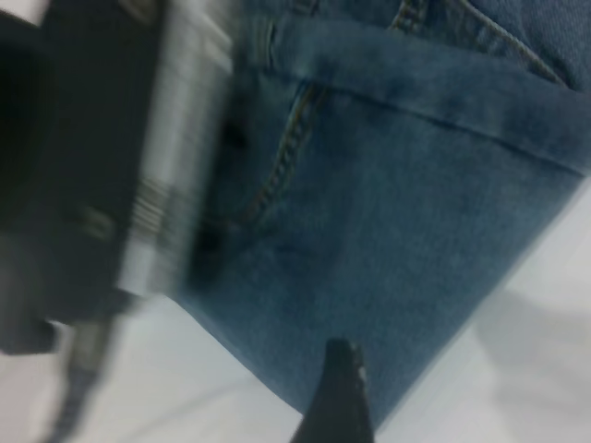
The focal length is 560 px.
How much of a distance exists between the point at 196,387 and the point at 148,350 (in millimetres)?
38

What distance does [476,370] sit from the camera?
0.797ft

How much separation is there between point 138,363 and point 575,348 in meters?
0.228

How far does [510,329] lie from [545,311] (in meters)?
0.016

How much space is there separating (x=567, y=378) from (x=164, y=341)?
205 millimetres

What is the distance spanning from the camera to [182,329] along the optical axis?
31.5 cm

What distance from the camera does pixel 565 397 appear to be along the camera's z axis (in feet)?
0.737

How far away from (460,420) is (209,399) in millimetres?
132

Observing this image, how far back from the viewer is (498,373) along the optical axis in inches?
9.38

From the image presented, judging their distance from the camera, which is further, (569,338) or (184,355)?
(184,355)

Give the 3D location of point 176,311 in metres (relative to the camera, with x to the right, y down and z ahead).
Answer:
(-0.064, 0.048, 0.318)

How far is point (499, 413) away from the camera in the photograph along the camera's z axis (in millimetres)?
236

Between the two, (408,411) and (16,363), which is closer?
(408,411)

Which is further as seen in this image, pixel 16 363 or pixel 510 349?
pixel 16 363

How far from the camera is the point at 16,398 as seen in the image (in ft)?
1.190

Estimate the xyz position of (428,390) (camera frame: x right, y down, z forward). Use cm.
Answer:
(6.1, 7.3, 25.1)

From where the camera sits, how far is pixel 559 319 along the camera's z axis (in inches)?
8.95

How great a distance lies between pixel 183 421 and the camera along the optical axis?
0.311 m

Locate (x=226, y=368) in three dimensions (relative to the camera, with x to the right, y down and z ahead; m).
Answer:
(-0.034, 0.076, 0.300)

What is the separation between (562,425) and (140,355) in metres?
0.220

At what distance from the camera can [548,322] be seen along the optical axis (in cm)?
22.9
